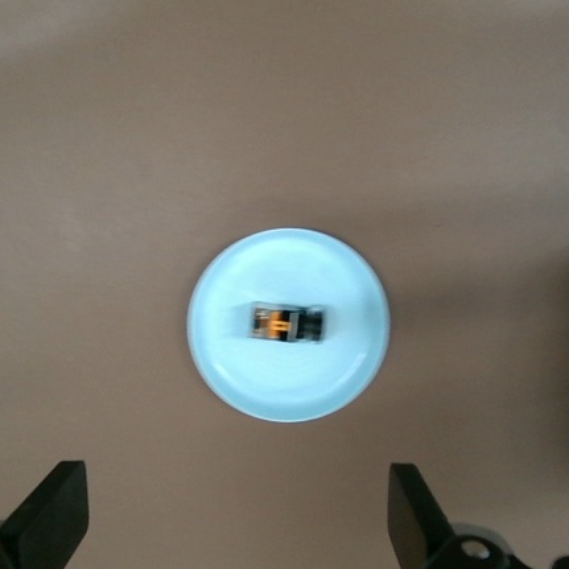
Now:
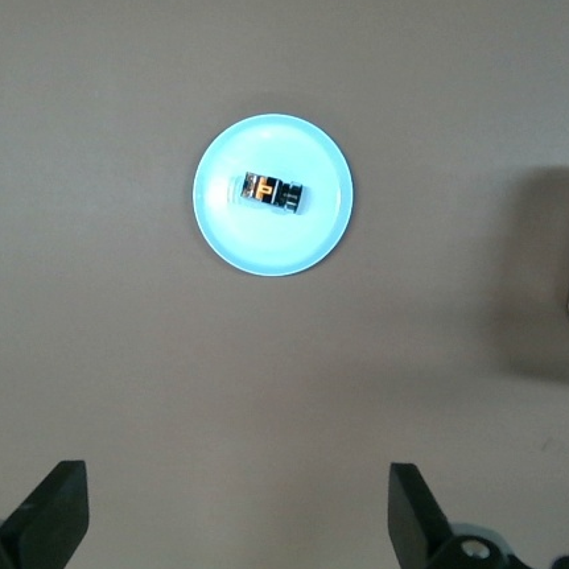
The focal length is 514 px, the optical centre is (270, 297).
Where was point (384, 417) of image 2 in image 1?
hidden
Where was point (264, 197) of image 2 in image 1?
[280, 335]
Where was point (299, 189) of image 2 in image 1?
[319, 315]
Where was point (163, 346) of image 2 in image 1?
[181, 513]
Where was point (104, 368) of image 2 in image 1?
[115, 548]
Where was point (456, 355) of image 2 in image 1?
[529, 471]
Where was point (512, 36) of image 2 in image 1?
[554, 89]
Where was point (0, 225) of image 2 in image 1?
out of view
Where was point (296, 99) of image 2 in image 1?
[299, 202]
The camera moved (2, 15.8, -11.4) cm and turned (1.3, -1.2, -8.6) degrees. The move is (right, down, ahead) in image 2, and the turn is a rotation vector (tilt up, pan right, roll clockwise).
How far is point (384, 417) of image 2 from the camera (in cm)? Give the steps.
In image 1: hidden, so can't triangulate
Estimated depth ≈ 64.0 cm
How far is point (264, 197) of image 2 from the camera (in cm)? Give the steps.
In image 1: (280, 335)
Lens distortion: small
Without the rotation = (280, 335) rotated by (-1.3, 1.2, 8.6) degrees = (284, 349)
Parallax in y = 349 - 197 = 152 px
Pixels from centre = 349 - 297 = 52 px
Depth = (focal length × move down - pixels from centre × move ahead) / parallax = (514 × 15.8 - 52 × (-11.4)) / 152 = (8121.2 - (-592.8)) / 152 = 8714 / 152 = 57.3 cm
